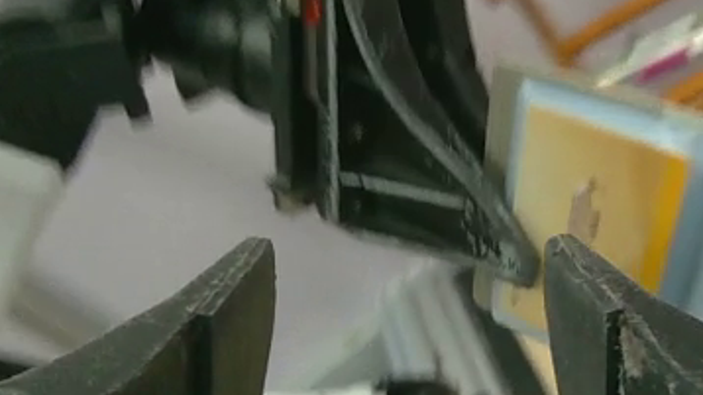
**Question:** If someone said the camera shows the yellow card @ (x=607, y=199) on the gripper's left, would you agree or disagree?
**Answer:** disagree

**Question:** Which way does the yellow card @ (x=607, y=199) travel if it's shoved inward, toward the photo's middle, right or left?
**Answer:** left

